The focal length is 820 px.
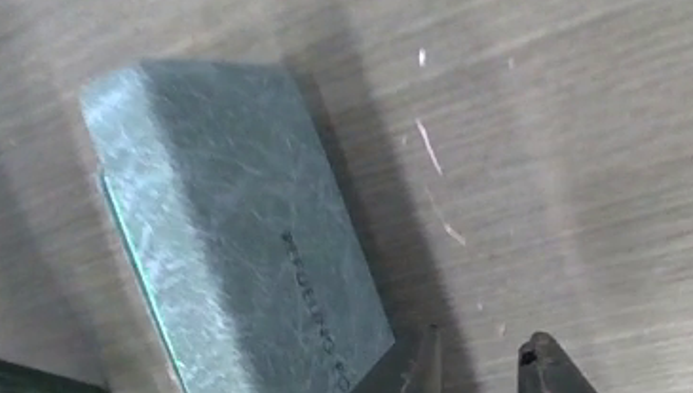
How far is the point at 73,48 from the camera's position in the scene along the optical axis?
0.982 ft

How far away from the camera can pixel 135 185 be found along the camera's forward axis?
18.1 cm

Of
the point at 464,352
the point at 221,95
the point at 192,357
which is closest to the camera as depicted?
the point at 192,357

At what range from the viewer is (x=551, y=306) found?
0.225 meters

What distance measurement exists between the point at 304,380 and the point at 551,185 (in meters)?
0.085

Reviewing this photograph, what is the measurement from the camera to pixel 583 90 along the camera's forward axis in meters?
0.212

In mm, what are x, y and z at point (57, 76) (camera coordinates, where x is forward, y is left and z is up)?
(305, 96, 40)

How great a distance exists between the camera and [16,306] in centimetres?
33.4

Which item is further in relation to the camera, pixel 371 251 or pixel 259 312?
pixel 371 251

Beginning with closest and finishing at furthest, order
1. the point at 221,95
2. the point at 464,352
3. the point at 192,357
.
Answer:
1. the point at 192,357
2. the point at 221,95
3. the point at 464,352

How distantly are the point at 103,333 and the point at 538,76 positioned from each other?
0.186m

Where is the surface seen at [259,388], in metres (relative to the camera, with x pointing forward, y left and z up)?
(0.176, 0.018, -0.041)

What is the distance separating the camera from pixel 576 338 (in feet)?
0.730

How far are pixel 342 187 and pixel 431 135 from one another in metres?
0.034

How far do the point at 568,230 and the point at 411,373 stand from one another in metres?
0.117

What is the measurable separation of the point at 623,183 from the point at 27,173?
0.215m

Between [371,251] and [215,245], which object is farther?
[371,251]

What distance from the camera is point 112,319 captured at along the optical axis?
0.309 m

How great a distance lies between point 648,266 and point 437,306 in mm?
64

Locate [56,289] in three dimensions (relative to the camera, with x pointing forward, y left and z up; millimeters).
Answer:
(321, 104, -35)

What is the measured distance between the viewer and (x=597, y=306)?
21.8 centimetres

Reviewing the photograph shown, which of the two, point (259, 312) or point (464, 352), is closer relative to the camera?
point (259, 312)

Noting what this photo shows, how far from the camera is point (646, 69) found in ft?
0.667
